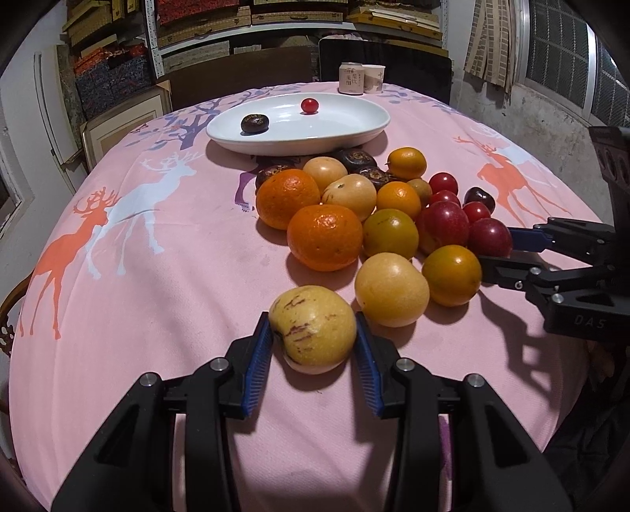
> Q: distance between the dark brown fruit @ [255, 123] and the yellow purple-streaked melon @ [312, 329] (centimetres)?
The distance is about 30.6 cm.
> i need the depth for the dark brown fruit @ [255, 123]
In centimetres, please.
It's roughly 29.3 cm from the lens.
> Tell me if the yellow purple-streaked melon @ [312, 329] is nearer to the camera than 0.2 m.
yes
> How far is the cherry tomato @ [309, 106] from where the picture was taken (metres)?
Depth: 0.346 m.
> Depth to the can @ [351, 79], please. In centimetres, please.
Depth: 48.1 cm.
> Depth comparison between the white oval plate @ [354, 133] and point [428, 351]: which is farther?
The white oval plate @ [354, 133] is deeper.
